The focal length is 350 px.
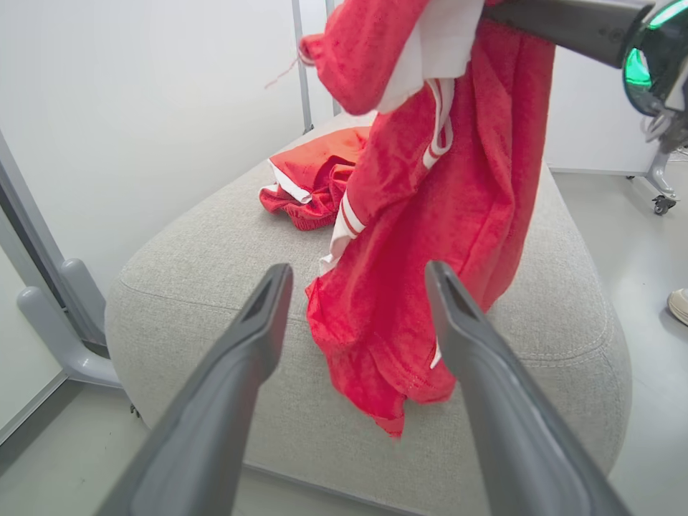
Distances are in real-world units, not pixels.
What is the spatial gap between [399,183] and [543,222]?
26.8 centimetres

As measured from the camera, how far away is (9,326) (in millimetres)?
542

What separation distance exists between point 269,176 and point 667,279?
96.3 cm

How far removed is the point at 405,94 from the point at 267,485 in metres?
0.565

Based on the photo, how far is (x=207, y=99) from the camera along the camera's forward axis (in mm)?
893

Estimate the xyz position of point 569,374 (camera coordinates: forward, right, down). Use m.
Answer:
(0.253, 0.171, 0.089)

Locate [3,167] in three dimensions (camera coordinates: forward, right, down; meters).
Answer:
(0.508, -0.490, -0.130)

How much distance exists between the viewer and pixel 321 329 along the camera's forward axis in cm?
24.1

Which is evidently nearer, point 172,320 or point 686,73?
point 686,73

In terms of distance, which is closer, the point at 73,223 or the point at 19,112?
the point at 19,112

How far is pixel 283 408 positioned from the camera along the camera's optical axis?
0.338 metres

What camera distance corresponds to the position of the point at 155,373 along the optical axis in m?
0.384

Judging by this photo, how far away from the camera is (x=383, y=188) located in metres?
0.198

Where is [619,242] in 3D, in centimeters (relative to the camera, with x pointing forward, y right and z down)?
(92.3, 78.2, -4.3)

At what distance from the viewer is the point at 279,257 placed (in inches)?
14.25

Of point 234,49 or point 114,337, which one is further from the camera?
point 234,49

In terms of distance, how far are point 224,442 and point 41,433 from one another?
793 millimetres

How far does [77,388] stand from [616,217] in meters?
1.481

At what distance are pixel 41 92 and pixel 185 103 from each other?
0.324 m

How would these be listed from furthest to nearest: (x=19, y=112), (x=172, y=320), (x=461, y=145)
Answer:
(x=19, y=112) → (x=172, y=320) → (x=461, y=145)

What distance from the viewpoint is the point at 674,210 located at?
3.534 ft

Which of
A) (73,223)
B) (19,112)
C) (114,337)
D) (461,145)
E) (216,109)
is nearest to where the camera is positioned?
(461,145)

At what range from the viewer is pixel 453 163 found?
18.5 centimetres
